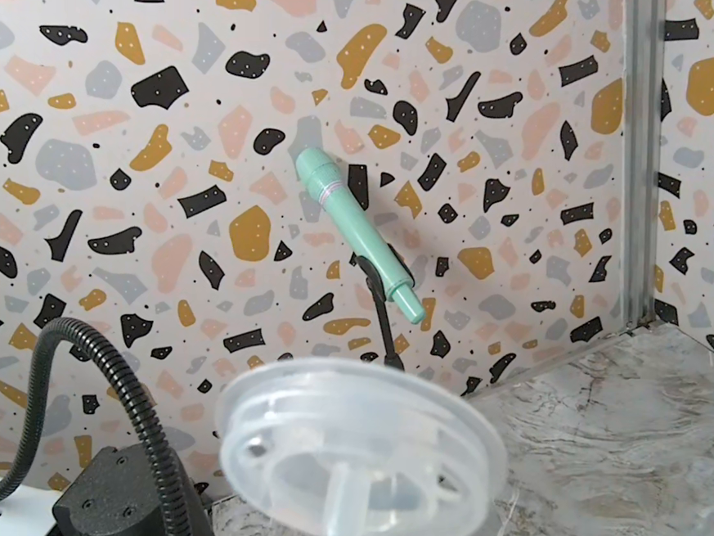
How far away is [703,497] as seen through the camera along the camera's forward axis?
1.945 feet

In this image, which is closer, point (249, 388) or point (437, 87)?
point (249, 388)

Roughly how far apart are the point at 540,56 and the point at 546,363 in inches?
17.19

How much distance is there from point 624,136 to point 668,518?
46.0cm

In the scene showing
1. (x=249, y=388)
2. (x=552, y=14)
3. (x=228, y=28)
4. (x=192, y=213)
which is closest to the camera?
(x=249, y=388)

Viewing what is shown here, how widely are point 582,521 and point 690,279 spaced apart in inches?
15.06

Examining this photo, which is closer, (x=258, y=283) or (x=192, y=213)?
(x=192, y=213)

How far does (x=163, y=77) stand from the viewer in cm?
59.6

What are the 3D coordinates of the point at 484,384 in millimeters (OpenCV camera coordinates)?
(199, 173, 877)

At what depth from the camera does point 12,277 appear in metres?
0.61

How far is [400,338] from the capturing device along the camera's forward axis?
800mm

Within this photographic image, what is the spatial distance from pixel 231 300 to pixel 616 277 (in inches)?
23.25

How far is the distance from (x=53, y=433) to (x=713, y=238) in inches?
34.91

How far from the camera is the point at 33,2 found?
1.764 ft

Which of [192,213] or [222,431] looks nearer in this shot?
[222,431]

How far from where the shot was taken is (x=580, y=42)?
2.364 ft

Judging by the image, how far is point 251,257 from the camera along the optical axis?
27.24 inches

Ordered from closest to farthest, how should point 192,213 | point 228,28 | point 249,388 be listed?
point 249,388
point 228,28
point 192,213

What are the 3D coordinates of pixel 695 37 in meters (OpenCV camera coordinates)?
(0.394, -0.250, 0.676)

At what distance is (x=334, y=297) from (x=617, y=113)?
1.471 feet

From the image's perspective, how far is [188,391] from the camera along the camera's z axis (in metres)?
0.73

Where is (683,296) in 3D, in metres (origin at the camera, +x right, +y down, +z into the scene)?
(0.466, 0.041, 0.816)

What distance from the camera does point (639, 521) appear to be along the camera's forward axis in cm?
58.3
